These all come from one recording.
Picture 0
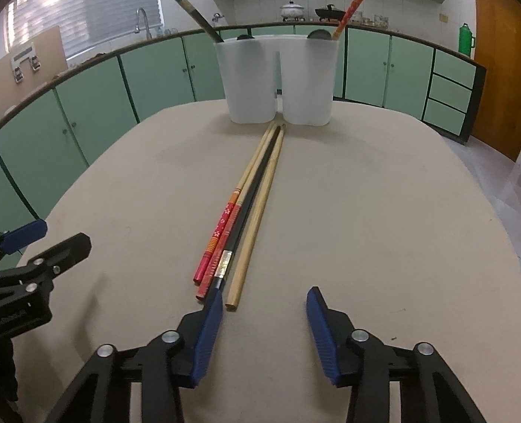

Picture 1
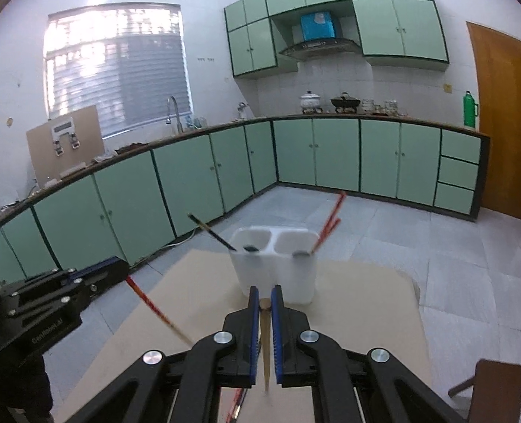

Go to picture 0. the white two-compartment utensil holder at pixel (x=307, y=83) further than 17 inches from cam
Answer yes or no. no
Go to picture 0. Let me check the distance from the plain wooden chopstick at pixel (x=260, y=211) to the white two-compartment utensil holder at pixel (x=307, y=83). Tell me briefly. approx 7.1 inches
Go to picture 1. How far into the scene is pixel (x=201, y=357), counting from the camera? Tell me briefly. Roughly 2.5 inches from the viewpoint.
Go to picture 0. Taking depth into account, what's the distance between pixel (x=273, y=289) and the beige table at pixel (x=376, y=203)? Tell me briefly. It's about 4.5 inches.
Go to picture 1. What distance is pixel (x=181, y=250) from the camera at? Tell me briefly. 62.0 inches or so.
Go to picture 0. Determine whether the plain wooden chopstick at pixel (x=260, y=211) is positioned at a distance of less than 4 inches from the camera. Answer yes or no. no
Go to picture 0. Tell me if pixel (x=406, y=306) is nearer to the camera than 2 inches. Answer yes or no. no
